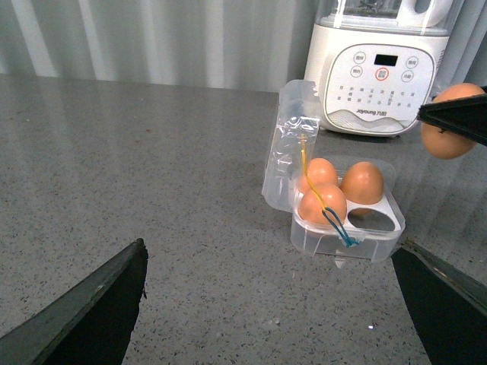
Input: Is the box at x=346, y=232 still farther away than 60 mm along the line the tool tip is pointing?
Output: Yes
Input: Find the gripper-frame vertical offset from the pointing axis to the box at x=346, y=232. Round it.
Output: Move 0.10 m down.
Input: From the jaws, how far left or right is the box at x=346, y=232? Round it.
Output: 0.08 m to the right, more or less.
